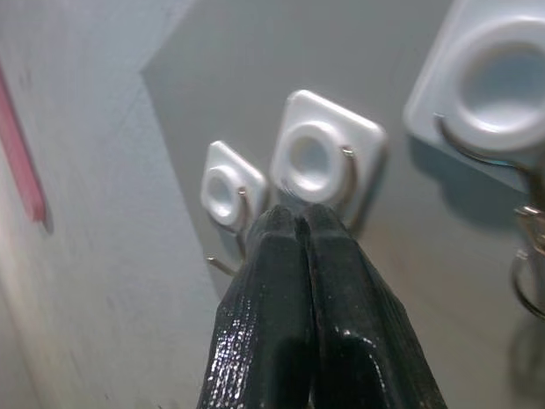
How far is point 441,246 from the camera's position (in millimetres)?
98

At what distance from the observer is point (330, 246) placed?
0.07 m

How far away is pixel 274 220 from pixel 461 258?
0.05 meters

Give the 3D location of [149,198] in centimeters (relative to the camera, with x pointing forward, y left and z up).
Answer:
(23.4, 8.1, 0.4)

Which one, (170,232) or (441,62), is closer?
(441,62)

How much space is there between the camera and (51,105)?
0.33 metres

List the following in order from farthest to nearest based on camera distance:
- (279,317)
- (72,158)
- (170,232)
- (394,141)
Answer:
(72,158), (170,232), (394,141), (279,317)

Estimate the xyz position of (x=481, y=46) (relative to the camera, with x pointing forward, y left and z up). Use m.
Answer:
(0.076, -0.045, 0.034)

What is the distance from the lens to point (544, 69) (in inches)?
2.73

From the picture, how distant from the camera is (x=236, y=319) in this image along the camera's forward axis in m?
0.06

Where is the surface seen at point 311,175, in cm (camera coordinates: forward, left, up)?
(12.1, -1.3, 1.0)

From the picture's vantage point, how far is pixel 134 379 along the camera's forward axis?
378 millimetres

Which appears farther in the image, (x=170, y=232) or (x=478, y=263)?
(x=170, y=232)

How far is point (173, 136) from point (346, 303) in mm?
154

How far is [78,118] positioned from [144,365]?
232 mm

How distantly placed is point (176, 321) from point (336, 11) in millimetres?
225

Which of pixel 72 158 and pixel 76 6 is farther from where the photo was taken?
pixel 72 158

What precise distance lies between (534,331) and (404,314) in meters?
0.05

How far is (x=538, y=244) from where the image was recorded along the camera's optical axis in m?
0.08

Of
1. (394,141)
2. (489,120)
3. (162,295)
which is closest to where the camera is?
(489,120)

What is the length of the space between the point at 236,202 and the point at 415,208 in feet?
0.26

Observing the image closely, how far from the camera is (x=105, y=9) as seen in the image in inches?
8.09

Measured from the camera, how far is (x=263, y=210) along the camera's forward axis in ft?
0.49
